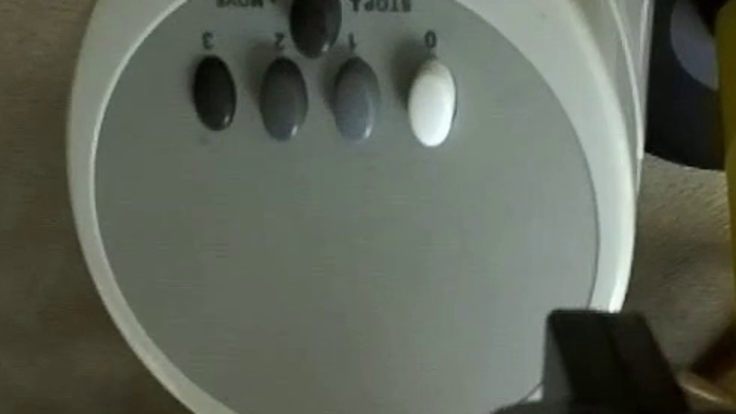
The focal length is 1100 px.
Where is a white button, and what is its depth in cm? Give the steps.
Location: (432, 101)
Endpoints: (431, 59), (431, 146)
Size in the image = 146 - 59 = 87 px
Physical size ~ 1.9 cm
Distance from the camera = focal length * physical size / size in the image = 1100 * 1.9 / 87 = 24.0 cm
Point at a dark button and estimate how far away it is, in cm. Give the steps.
Location: (215, 92)
Endpoints: (215, 56), (215, 129)
Size in the image = 129 - 56 = 73 px
Physical size ~ 1.7 cm
Distance from the camera = focal length * physical size / size in the image = 1100 * 1.7 / 73 = 25.6 cm
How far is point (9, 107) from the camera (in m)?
1.20
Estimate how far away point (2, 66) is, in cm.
116.4
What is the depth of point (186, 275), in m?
0.29
